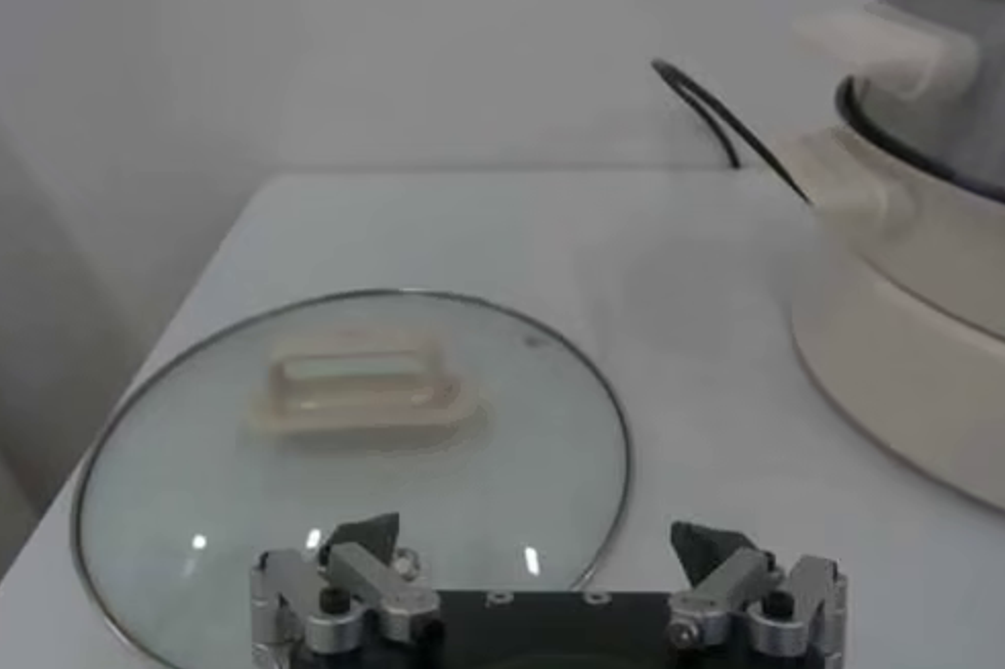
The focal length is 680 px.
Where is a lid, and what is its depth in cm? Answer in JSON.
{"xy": [371, 404], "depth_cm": 33.6}
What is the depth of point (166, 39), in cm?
56.9
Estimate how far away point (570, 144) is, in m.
0.638
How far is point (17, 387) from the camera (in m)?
0.787
